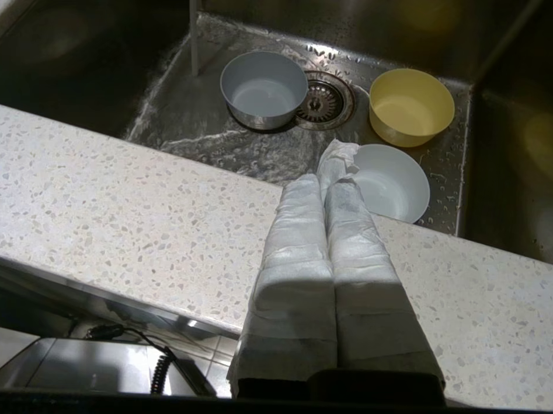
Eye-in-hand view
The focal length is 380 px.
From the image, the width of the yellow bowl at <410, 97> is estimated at 11 cm.
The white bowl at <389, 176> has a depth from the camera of 50 cm.
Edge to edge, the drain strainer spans 7 cm.
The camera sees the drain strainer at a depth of 55 cm.
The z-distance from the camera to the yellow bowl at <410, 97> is 55 cm.
